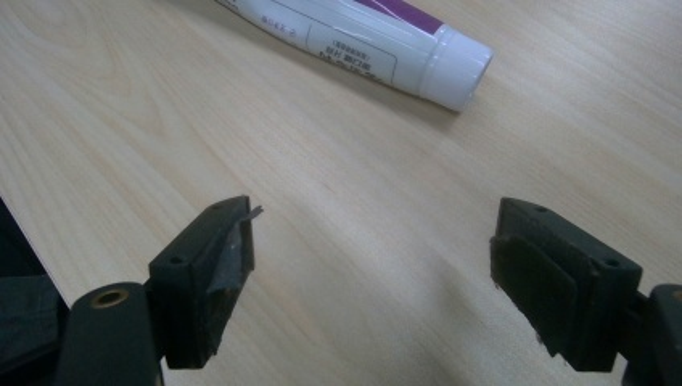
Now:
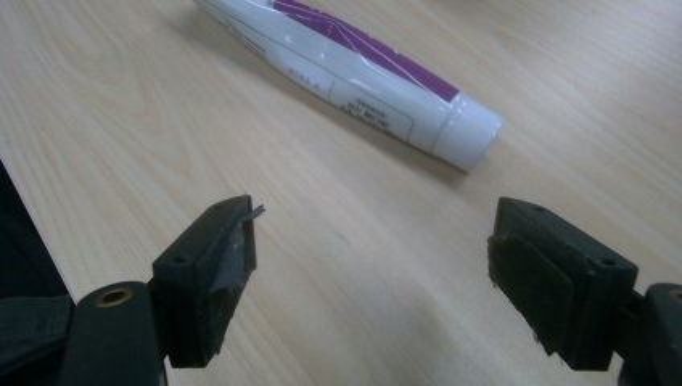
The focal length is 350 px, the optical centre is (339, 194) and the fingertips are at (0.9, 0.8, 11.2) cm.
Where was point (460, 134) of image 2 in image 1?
[447, 70]
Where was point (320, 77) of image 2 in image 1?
[296, 22]
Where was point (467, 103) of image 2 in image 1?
[452, 35]
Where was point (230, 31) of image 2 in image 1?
out of view
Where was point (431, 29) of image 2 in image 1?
out of view
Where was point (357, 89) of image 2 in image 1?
[335, 30]
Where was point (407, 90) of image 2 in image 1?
[387, 26]
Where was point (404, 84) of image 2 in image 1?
[383, 19]
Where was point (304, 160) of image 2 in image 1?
[284, 111]
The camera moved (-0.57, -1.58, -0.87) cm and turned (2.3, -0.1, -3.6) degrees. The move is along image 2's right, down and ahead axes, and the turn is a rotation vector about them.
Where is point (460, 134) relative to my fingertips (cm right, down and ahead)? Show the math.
Match in image 1: (447, 70)
Lens distortion: small
Corrected for the turn = (447, 70) rotated by (-2.3, 0.1, 3.6) degrees = (453, 92)
Shift in y = 92 - 134 = -42 px
Pixels from centre = 92 - 194 = -102 px
Depth = (focal length * move down - pixels from centre * move ahead) / shift = (350 * (-1.58) - (-102) * (-0.87)) / (-42) = (-553 - 88.74) / (-42) = -641.74 / (-42) = 15.3 cm
Right of the camera = (x - centre x) * depth / focal length = (460 - 339) * 15.3 / 350 = 5.3 cm
Down from the camera = (y - centre y) * depth / focal length = (134 - 194) * 15.3 / 350 = -2.6 cm
Offset = (right, down, depth) - fingertips = (5.3, -2.6, 15.3) - (0.9, 0.8, 11.2) = (4.4, -3.4, 4.1) cm
If I closed now, would that point be between the fingertips? no
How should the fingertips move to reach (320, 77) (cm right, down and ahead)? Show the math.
Match in image 1: (296, 22)
Lens distortion: small
Corrected for the turn = (296, 22) rotated by (-2.3, 0.1, 3.6) degrees = (308, 37)
Shift in y = 37 - 77 = -40 px
Pixels from centre = 37 - 194 = -157 px
Depth = (focal length * move down - pixels from centre * move ahead) / shift = (350 * (-1.58) - (-157) * (-0.87)) / (-40) = (-553 - 136.59) / (-40) = -689.59 / (-40) = 17.2 cm
Right of the camera = (x - centre x) * depth / focal length = (320 - 339) * 17.2 / 350 = -0.9 cm
Down from the camera = (y - centre y) * depth / focal length = (77 - 194) * 17.2 / 350 = -5.7 cm
Offset = (right, down, depth) - fingertips = (-0.9, -5.7, 17.2) - (0.9, 0.8, 11.2) = (-1.8, -6.5, 6.0) cm
If I closed now, would that point be between the fingertips? no
